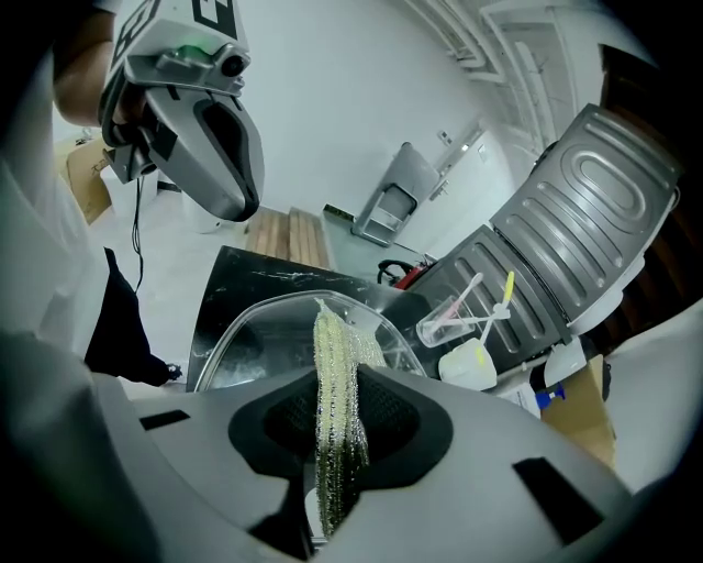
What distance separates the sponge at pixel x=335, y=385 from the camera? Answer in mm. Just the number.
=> 79
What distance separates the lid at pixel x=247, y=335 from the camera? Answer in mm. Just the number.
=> 152
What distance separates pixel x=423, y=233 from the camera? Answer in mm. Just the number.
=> 2465
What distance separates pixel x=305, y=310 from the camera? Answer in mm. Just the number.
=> 214
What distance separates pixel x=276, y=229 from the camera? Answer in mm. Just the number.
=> 1517
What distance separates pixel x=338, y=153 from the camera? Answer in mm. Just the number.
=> 1399
